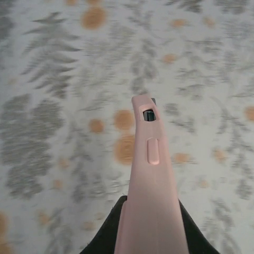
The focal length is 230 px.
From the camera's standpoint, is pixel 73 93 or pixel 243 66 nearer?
pixel 243 66

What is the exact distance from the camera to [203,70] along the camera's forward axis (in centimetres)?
29.9

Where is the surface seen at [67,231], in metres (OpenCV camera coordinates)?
(-0.074, 0.131, 0.293)

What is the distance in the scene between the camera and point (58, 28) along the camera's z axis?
37.3 centimetres

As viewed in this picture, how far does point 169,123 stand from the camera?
29.4 centimetres

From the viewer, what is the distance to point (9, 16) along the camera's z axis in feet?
1.32

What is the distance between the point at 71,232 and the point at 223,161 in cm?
20.7

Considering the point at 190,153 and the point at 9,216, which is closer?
the point at 190,153

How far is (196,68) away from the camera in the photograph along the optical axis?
302 millimetres

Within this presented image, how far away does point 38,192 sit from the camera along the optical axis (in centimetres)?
31.5

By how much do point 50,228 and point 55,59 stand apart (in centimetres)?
24.2

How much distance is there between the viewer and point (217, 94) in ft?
0.94

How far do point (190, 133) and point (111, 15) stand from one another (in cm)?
22.0

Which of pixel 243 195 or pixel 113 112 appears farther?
pixel 113 112

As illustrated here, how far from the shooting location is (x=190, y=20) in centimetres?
32.1

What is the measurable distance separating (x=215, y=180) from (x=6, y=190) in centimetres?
27.8

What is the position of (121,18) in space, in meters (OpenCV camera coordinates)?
(-0.008, -0.165, 0.349)
